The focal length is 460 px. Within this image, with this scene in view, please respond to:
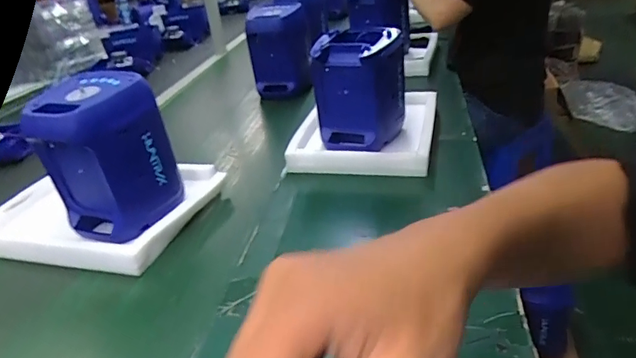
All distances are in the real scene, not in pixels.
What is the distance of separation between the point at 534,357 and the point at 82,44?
2.151 m

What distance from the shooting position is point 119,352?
0.711 meters

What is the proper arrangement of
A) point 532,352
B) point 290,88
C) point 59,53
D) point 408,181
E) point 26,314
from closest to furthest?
1. point 532,352
2. point 26,314
3. point 408,181
4. point 290,88
5. point 59,53

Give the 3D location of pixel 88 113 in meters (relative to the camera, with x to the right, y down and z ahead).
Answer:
(-0.344, -0.098, 0.696)

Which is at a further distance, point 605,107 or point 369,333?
point 605,107

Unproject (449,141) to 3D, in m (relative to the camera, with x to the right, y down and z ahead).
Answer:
(0.285, -0.081, 1.009)

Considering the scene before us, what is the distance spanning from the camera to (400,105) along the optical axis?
0.937 m

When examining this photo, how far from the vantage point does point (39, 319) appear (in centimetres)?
69.4

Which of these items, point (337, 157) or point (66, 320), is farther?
point (337, 157)

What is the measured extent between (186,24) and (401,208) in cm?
210.7

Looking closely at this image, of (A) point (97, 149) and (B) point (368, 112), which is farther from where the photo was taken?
(B) point (368, 112)

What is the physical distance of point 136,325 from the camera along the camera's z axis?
0.732 metres

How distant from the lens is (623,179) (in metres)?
0.364

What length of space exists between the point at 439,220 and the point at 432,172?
0.674m

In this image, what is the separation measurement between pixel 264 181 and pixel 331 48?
323 mm

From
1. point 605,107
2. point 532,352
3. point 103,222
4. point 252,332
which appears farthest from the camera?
point 605,107

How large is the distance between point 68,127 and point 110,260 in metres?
0.219

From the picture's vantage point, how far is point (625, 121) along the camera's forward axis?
2.468 m

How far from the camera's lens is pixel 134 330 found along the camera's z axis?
28.69 inches

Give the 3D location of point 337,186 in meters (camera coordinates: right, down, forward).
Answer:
(0.038, 0.016, 0.921)

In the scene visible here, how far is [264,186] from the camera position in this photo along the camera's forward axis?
1040mm

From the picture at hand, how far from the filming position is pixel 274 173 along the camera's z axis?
98.9 cm

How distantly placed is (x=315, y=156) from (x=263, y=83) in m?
0.645
